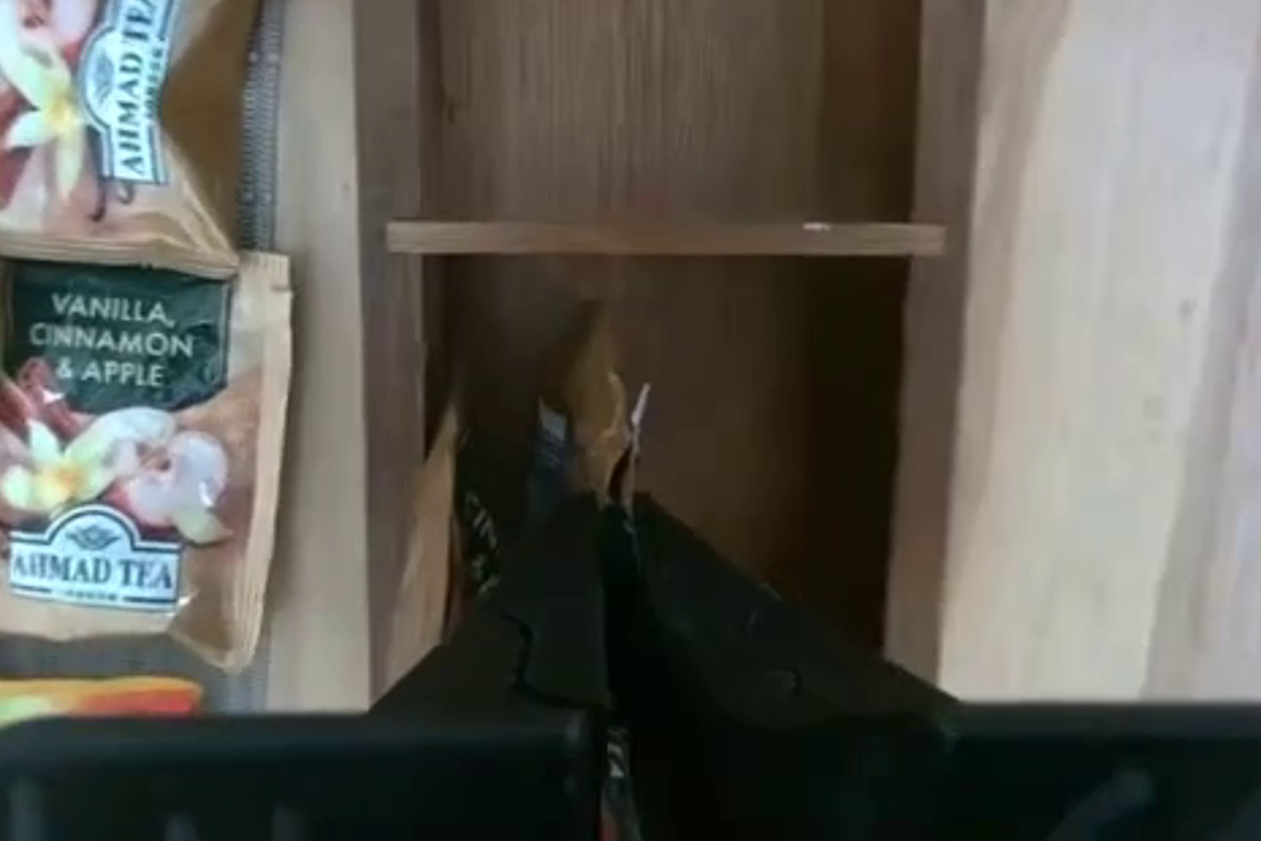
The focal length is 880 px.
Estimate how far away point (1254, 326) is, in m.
0.156
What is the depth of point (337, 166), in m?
0.154
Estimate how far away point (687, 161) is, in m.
0.153
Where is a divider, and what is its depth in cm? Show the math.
Pixel: (663, 242)
Endpoints: (386, 238), (945, 238)
Size in pixels = 945 − 386 = 559 px
True size ≈ 9.8 cm
Depth = focal length × true size / size in pixels = 880 × 9.8 / 559 = 15.4 cm
